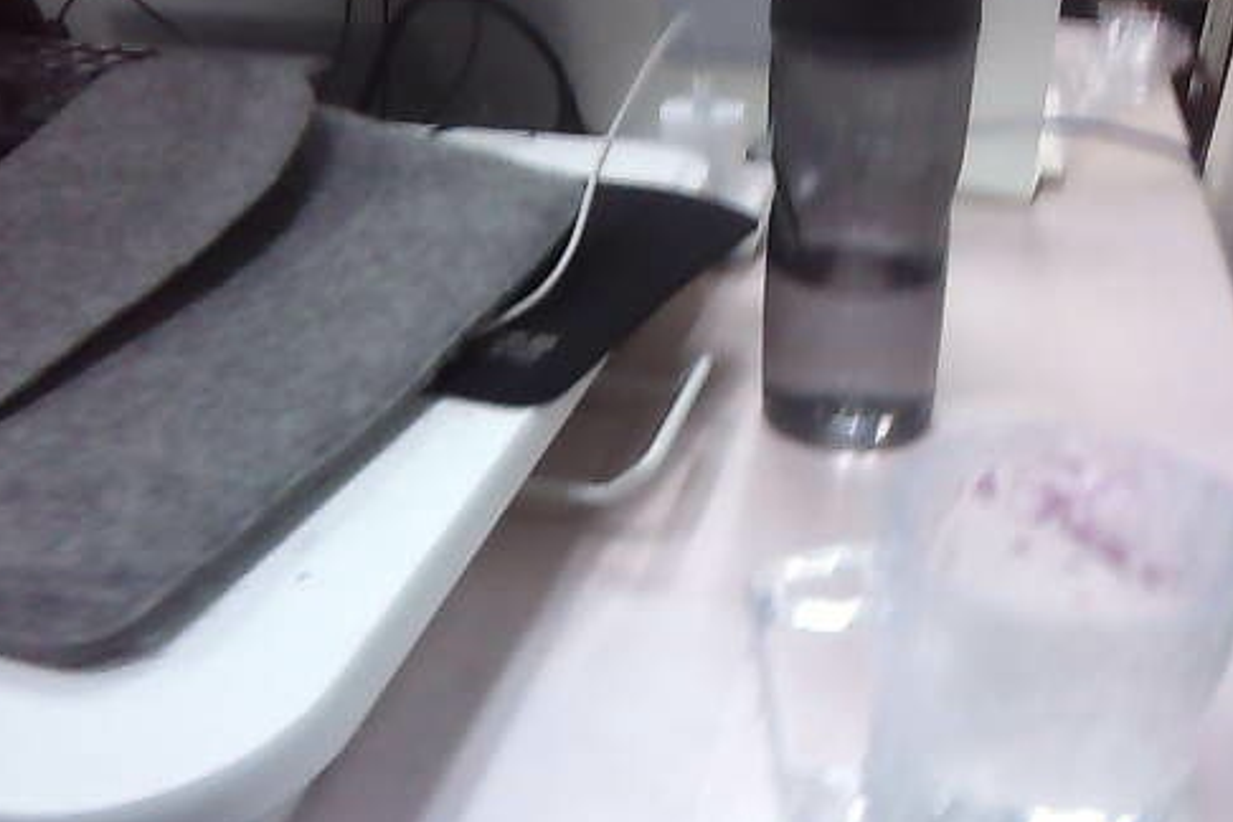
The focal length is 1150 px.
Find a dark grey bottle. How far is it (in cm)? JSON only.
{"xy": [874, 8], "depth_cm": 36.3}
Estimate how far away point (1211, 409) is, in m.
0.482
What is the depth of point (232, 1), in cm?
66.8
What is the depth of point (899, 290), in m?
0.420
